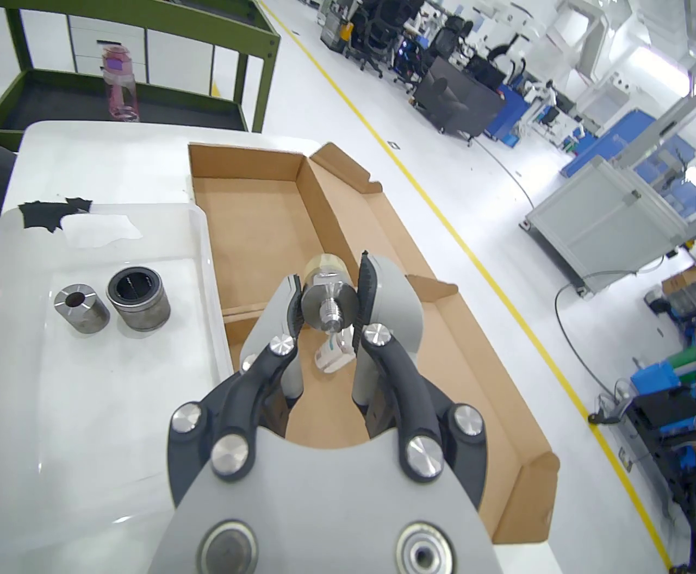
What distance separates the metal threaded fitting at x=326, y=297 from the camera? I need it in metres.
0.110
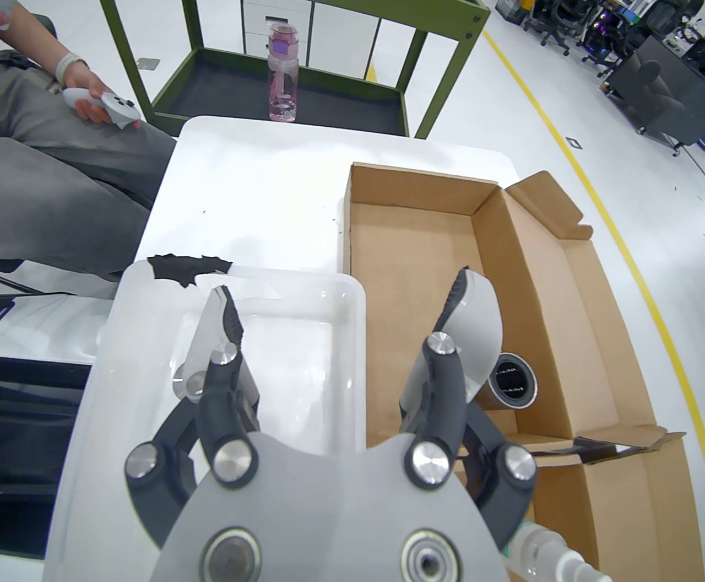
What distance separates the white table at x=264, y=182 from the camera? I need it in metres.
0.390
